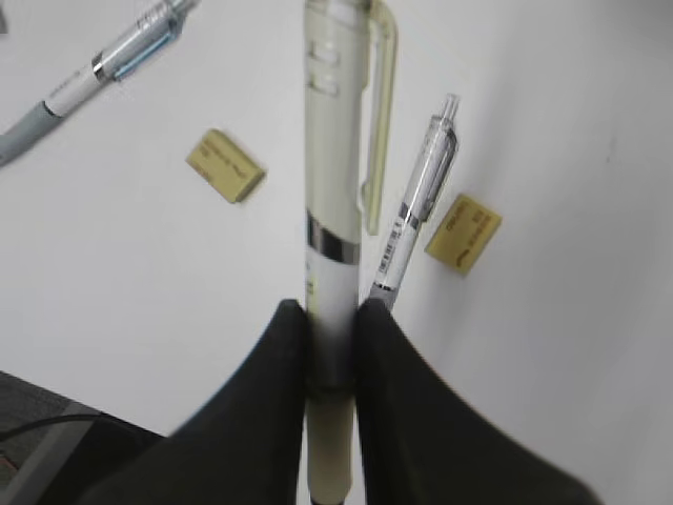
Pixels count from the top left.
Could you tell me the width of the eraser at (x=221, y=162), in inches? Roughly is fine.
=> 1in.
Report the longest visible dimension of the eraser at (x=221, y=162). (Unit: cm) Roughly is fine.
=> 3cm.
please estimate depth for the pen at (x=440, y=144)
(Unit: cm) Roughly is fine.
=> 23cm.
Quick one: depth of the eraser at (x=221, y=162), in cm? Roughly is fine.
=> 25cm.
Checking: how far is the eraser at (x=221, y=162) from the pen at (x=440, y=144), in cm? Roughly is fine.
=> 10cm.
